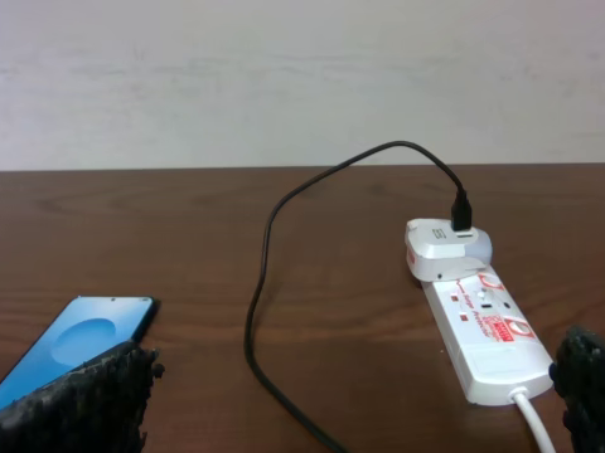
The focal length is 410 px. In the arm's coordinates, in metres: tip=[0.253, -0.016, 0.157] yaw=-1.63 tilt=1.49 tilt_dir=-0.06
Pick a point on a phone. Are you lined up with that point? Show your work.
Phone: pixel (98, 321)
Going straight down, the gripper lands: below the picture
Offset right in the picture ≈ -0.195 m
Offset up in the picture ≈ 0.182 m
Picture right, in the arm's axes = (cos(yaw), sin(yaw)) = (cos(-1.63), sin(-1.63)) = (-0.059, -0.998)
Picture up, in the arm's axes = (-sin(yaw), cos(yaw)) = (0.998, -0.059)
Move = offset right · picture right + offset up · picture up = -0.195 · (-0.059, -0.998) + 0.182 · (0.998, -0.059) = (0.193, 0.184) m
Goal = tip + move = (0.253, -0.016) + (0.193, 0.184) = (0.446, 0.168) m
Distance to move = √(0.193² + 0.184²) = 0.267 m
Lined up (within 0.02 m)? 0.267 ≥ 0.02, so no
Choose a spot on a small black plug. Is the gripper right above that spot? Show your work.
Small black plug: pixel (460, 209)
Going straight down, the gripper lands: below the picture
Offset right in the picture ≈ 0.101 m
Offset up in the picture ≈ 0.242 m
Picture right, in the arm's axes = (cos(yaw), sin(yaw)) = (cos(-1.63), sin(-1.63)) = (-0.059, -0.998)
Picture up, in the arm's axes = (-sin(yaw), cos(yaw)) = (0.998, -0.059)
Move = offset right · picture right + offset up · picture up = 0.101 · (-0.059, -0.998) + 0.242 · (0.998, -0.059) = (0.236, -0.115) m
Goal = tip + move = (0.253, -0.016) + (0.236, -0.115) = (0.489, -0.131) m
Distance to move = √(0.236² + (-0.115)²) = 0.263 m
Lined up (within 0.02 m)? 0.263 ≥ 0.02, so no
